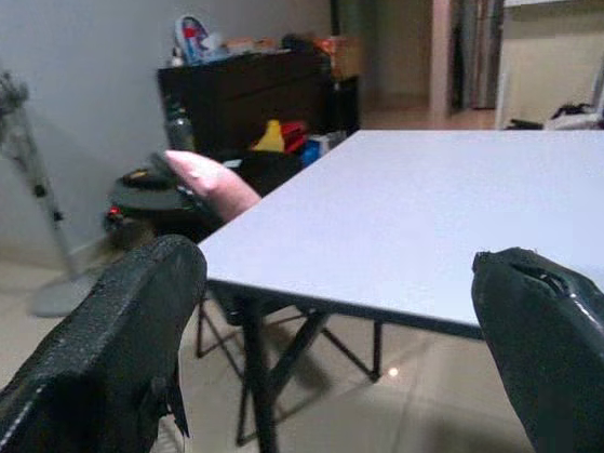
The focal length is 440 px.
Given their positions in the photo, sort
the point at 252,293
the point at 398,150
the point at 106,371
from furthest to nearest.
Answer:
the point at 398,150
the point at 252,293
the point at 106,371

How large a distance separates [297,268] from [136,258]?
426 millimetres

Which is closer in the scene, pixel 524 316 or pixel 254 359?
pixel 524 316

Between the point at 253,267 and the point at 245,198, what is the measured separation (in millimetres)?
472

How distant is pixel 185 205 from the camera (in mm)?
954

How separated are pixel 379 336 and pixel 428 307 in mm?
810

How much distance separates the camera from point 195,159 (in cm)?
99.1

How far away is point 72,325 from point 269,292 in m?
0.413

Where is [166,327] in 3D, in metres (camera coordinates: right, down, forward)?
(-0.025, 0.019, 0.080)

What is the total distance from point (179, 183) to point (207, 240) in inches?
15.86

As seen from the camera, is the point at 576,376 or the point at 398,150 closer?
the point at 576,376

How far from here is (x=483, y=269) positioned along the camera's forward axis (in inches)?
3.85

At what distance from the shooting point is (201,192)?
36.99 inches

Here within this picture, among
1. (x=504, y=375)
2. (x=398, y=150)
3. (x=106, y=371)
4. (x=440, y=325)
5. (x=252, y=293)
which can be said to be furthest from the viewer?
(x=398, y=150)

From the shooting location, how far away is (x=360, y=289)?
1.485 feet

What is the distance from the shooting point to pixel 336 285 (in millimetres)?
464

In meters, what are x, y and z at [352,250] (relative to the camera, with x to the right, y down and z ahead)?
(0.061, 0.029, 0.533)

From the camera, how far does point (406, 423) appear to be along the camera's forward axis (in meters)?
1.037

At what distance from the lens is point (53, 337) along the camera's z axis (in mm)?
63

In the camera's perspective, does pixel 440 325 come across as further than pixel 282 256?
No

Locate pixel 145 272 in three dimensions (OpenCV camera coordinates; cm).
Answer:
(-2.7, 0.8, 7.6)

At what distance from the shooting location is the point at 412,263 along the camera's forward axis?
49.2 cm
